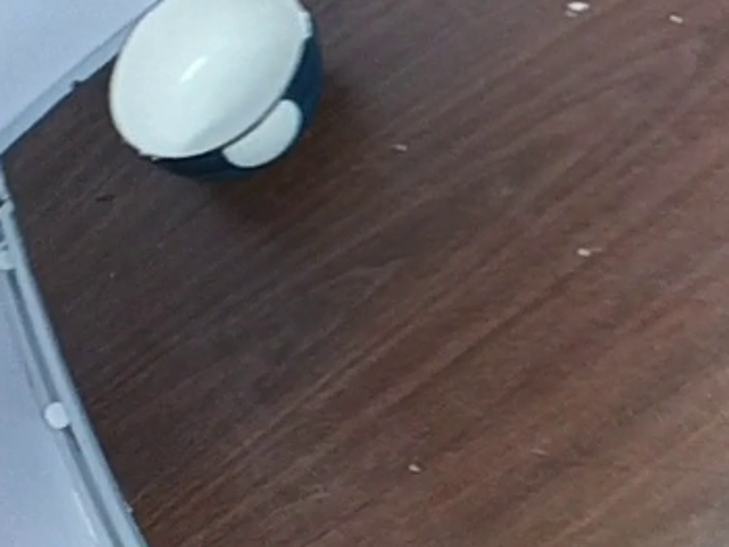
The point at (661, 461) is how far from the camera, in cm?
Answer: Roughly 28.7cm.
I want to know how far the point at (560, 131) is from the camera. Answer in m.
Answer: Roughly 0.340m.
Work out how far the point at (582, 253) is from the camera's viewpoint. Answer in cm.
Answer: Roughly 32.1cm.
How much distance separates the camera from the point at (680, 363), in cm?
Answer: Roughly 29.5cm.
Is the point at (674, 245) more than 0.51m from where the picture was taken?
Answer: No.
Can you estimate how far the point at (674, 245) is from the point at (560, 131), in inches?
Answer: Roughly 3.2in.
